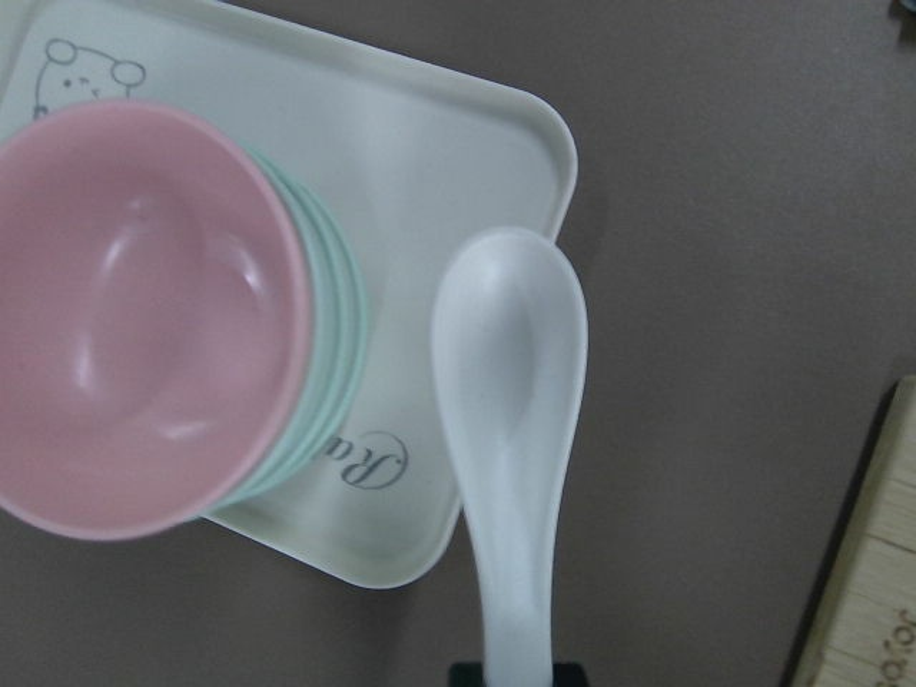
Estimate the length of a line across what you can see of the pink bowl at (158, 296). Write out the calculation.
Physical size ≈ 13.0 cm
Opposite edges: (156, 105), (156, 530)
Size in the image = 530 - 105 = 425 px
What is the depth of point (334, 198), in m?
0.301
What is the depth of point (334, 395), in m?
0.244
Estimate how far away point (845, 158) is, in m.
0.267
